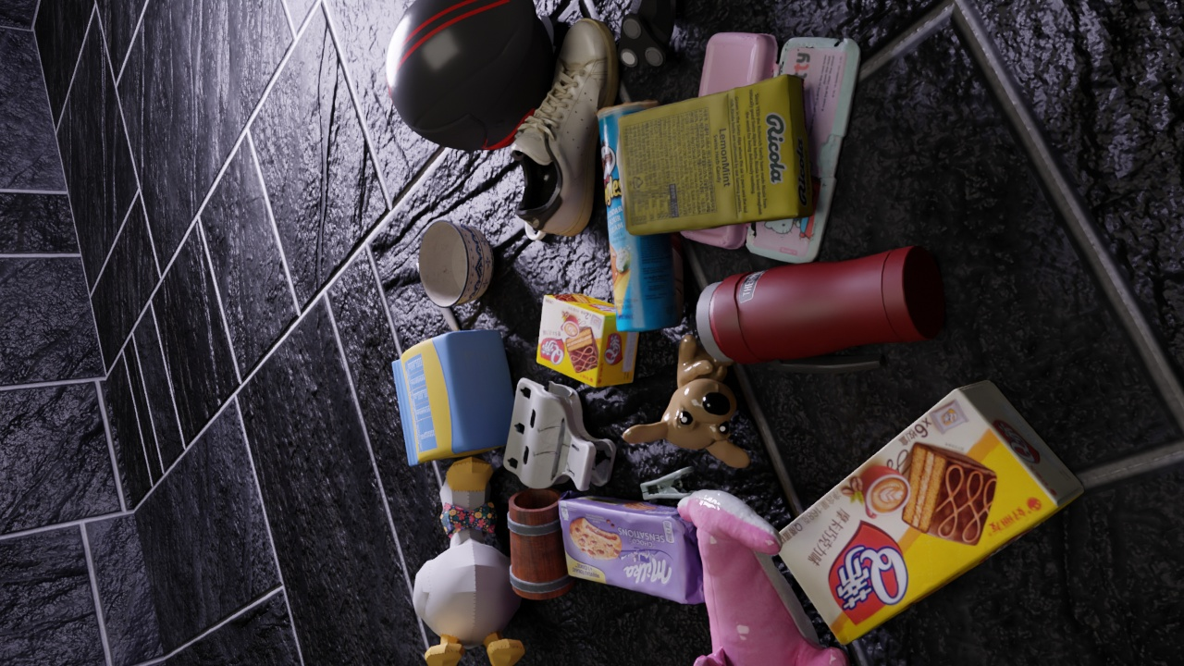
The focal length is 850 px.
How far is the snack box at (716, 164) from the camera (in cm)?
77.6
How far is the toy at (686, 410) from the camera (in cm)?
83.9
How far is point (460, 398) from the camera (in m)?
1.095
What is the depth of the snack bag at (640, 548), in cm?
93.3
